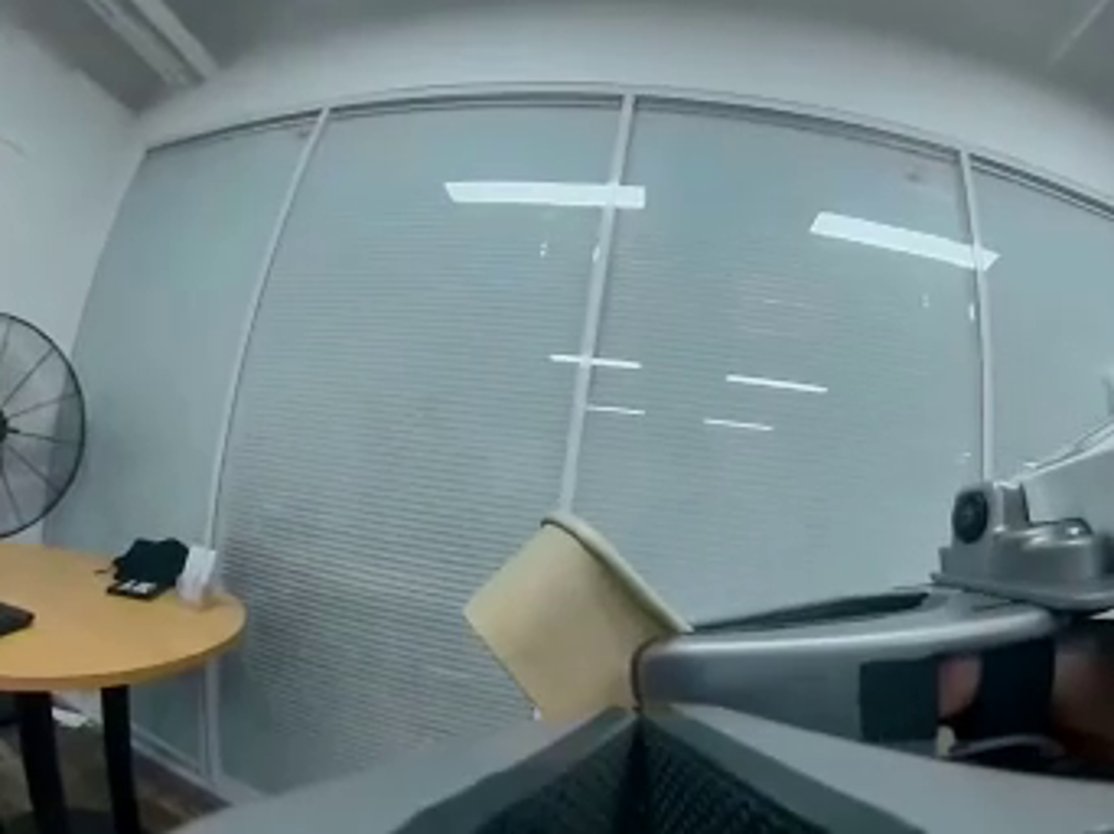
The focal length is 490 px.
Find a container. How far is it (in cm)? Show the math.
Location: (558, 614)
Opposite edges: (515, 681), (631, 571)
Size in the image = sqrt((631 - 515)^2 + (681 - 571)^2) = 160 px
Real size: about 4.5 cm
Depth = focal length * real size / size in the image = 490 * 4.5 / 160 = 13.8 cm
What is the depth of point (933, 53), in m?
1.313
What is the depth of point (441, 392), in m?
1.232
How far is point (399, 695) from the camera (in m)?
1.141
